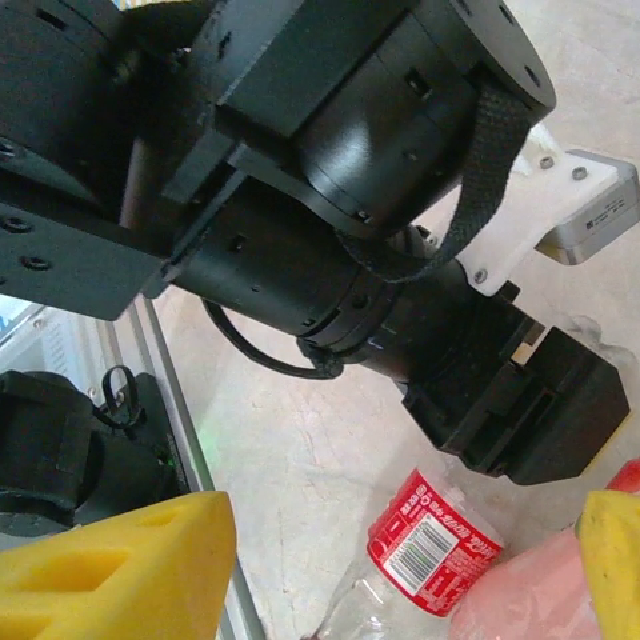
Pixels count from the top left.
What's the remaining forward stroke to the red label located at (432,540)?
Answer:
10.6 centimeters
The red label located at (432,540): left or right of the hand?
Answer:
right
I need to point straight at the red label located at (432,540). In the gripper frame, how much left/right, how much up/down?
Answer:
right: 1.4 centimeters and down: 12.7 centimeters
